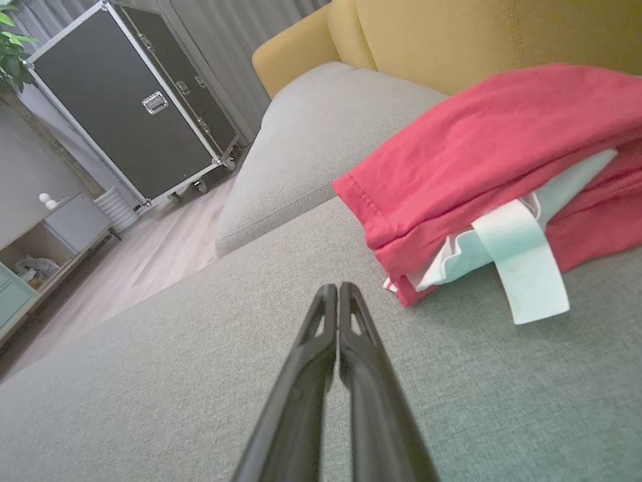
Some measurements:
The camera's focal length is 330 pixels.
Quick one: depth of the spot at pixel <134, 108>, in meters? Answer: 2.402
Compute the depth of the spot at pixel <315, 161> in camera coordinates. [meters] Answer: 0.636
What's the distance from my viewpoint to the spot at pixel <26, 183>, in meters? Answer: 2.746
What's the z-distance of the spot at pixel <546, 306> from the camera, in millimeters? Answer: 143
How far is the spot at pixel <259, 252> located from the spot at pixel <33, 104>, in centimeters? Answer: 390.7
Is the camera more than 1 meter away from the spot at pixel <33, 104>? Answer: Yes.
